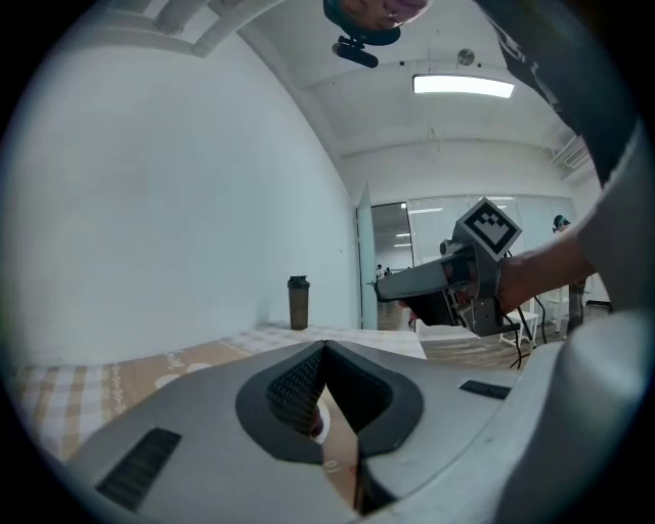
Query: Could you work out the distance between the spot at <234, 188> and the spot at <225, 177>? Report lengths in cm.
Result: Roughly 5.8 centimeters.
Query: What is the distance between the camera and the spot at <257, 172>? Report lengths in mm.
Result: It's roughly 654 millimeters from the lens.
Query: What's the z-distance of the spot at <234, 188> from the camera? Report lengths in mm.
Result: Depth: 540 millimeters.
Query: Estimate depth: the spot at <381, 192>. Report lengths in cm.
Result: Depth: 294.4 centimeters.
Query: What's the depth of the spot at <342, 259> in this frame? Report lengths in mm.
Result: 1794 millimeters from the camera.
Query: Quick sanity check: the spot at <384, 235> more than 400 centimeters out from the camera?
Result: No
